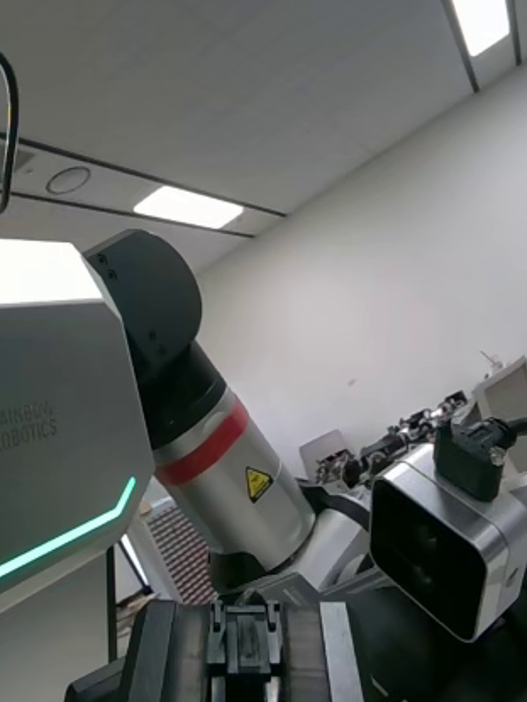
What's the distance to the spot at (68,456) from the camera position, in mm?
308
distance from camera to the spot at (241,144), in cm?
431.8
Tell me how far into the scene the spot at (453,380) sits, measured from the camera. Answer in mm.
5082
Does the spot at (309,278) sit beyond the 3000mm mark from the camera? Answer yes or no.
yes
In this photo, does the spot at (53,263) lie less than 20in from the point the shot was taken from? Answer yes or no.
yes
